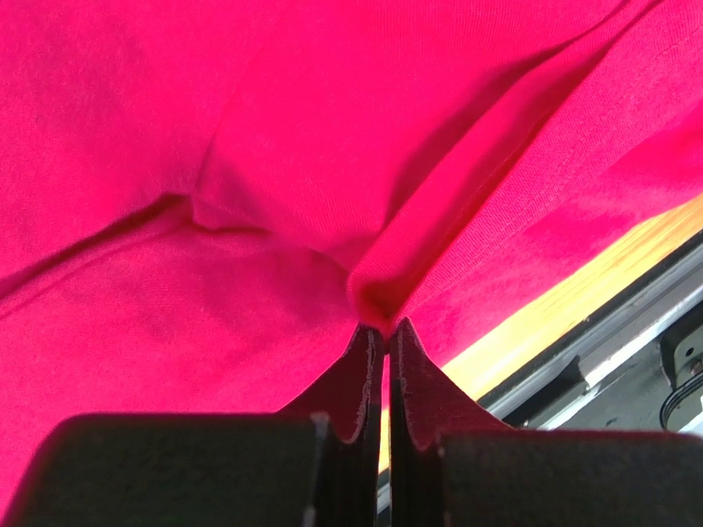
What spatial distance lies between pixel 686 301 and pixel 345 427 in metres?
0.24

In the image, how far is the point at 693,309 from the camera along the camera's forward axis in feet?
0.78

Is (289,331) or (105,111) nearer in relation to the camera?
(105,111)

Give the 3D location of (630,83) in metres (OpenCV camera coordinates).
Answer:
(0.078, -0.050, 0.126)

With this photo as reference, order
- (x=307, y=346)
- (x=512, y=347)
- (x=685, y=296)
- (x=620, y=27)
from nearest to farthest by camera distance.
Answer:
1. (x=620, y=27)
2. (x=307, y=346)
3. (x=512, y=347)
4. (x=685, y=296)

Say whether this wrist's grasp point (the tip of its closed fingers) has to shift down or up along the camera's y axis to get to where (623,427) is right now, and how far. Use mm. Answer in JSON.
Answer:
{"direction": "down", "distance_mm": 76}

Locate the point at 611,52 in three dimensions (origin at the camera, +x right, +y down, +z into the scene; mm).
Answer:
(69, -56, 121)

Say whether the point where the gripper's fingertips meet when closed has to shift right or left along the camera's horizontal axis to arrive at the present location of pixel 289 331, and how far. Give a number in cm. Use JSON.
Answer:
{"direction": "left", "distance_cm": 3.0}

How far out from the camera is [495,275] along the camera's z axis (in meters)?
0.16

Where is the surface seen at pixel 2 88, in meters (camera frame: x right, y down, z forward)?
(-0.065, -0.033, 0.094)

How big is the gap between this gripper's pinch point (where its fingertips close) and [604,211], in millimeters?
92

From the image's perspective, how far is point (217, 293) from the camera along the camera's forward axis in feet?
0.44

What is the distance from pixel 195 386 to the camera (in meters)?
0.15

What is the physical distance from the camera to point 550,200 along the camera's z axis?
13.6cm

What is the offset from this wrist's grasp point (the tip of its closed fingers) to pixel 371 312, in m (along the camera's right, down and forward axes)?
(-0.005, -0.006, -0.009)

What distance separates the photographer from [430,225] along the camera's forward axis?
0.13m

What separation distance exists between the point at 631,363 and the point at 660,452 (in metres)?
0.25

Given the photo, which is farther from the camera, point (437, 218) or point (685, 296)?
point (685, 296)

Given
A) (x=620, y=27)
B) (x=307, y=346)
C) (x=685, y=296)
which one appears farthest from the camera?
(x=685, y=296)

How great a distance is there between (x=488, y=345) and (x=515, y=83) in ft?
0.35

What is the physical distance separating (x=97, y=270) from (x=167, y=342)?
0.094 ft

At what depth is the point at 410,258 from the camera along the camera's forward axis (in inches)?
5.26

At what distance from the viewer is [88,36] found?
0.09m

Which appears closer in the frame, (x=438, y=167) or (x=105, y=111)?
(x=105, y=111)

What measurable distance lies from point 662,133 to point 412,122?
9.6 cm

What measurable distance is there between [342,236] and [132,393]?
76 mm

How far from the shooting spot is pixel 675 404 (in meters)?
0.26
